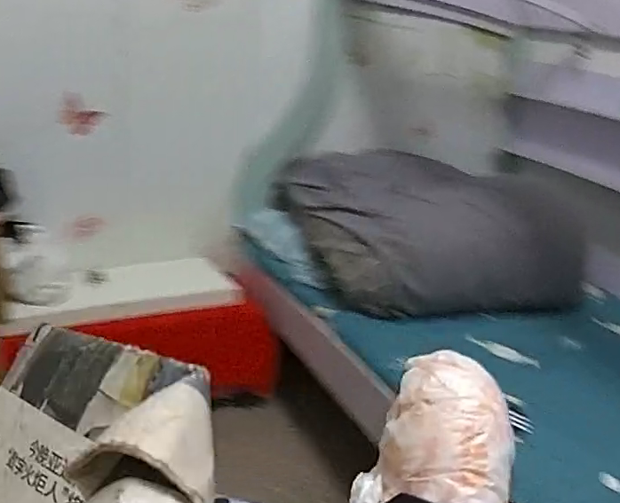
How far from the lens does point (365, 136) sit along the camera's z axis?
6.313ft

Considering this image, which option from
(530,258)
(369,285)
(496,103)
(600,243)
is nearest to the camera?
(369,285)

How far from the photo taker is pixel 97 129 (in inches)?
59.47

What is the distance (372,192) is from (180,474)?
1.463 m

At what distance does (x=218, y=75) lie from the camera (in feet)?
5.364

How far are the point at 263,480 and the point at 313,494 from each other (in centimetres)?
13.9

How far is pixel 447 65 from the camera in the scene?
1991mm

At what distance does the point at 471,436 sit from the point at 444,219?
129.6cm

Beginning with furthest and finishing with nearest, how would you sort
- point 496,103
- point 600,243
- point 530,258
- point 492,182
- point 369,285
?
1. point 496,103
2. point 600,243
3. point 492,182
4. point 530,258
5. point 369,285

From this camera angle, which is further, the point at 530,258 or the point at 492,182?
the point at 492,182

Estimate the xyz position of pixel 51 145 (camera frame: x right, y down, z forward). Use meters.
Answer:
(-0.726, -0.340, 1.458)

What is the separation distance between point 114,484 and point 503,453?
126mm

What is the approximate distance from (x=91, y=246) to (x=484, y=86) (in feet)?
5.331

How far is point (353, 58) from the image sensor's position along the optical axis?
5.961 feet

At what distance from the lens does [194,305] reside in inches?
58.36

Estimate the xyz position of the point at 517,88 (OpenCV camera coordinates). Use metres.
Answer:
(0.890, -0.716, 2.127)

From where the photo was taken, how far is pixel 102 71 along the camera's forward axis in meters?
1.469

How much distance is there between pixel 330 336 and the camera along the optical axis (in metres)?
1.299

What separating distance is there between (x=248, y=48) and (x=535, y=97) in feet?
3.771

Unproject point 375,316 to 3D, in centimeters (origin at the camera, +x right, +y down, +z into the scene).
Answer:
(16.1, 15.3, 132.9)

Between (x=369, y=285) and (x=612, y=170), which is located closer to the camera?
(x=369, y=285)

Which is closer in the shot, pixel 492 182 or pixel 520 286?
pixel 520 286

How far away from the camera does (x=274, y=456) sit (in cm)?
142.8
